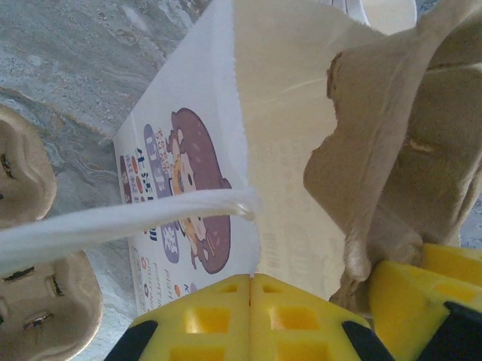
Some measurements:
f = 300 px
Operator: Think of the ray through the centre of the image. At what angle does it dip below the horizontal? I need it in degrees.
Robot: 60
